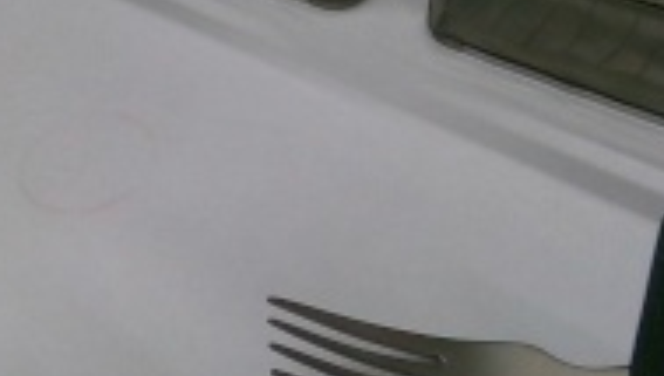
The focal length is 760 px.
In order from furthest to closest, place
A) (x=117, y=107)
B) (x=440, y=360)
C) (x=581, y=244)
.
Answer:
(x=117, y=107)
(x=581, y=244)
(x=440, y=360)

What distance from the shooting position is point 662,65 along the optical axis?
20.1 cm

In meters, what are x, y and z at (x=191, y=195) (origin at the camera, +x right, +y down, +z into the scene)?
(-0.037, 0.002, 0.197)

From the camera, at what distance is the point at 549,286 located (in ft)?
0.580

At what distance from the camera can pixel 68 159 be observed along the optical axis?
0.682ft

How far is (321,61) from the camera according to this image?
232mm

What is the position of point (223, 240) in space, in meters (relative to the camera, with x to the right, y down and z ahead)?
(-0.027, 0.013, 0.187)

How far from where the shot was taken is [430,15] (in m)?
0.233

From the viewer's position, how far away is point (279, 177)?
0.659 ft

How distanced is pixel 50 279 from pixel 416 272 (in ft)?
0.287

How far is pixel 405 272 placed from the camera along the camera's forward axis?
180mm

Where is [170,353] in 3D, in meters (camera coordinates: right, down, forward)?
(-0.036, 0.037, 0.166)

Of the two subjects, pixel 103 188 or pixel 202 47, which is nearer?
pixel 103 188

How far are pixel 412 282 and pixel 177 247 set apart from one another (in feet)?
0.186

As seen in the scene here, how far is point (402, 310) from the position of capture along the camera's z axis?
0.568ft

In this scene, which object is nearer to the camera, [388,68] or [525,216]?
[525,216]

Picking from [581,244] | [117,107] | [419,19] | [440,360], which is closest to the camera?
[440,360]

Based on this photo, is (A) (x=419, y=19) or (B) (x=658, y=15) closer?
(B) (x=658, y=15)

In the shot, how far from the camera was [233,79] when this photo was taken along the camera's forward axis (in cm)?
22.8

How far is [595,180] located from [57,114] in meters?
0.148

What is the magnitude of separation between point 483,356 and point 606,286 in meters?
0.033

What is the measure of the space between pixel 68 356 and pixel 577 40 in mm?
149

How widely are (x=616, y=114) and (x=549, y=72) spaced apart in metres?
0.021
